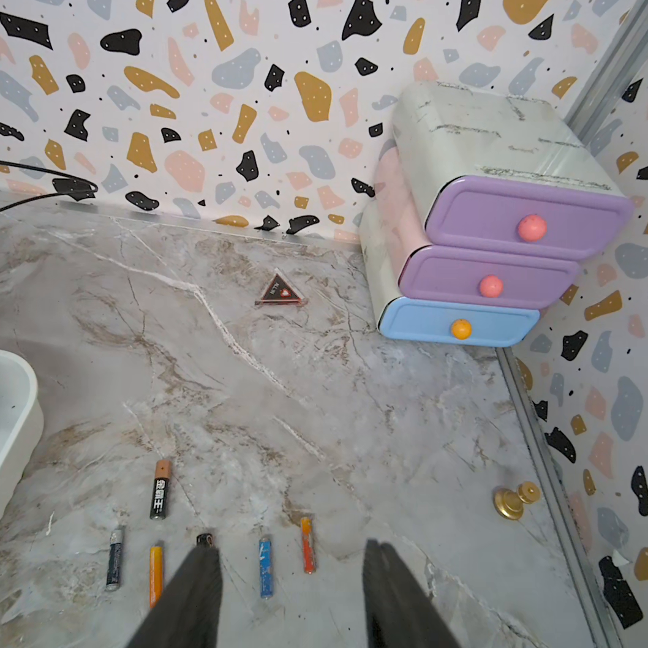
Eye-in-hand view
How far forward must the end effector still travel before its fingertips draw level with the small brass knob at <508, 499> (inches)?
Approximately 9.5in
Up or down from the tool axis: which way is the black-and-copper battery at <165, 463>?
Down
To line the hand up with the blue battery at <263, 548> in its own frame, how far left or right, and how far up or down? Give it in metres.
0.029m to the left / 0.235m down
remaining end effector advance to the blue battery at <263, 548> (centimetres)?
Approximately 18.3cm
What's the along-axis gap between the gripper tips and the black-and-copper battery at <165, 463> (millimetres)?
Approximately 234mm
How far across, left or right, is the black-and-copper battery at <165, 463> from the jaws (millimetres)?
124mm to the left
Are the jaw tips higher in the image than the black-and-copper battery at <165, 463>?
No
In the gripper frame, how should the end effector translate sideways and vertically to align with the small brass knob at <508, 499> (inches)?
8.5in to the right / 9.5in down
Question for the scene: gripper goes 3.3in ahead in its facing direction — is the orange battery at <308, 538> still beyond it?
Yes
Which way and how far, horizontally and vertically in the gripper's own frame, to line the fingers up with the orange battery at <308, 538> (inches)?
0.4in to the right / 9.3in down
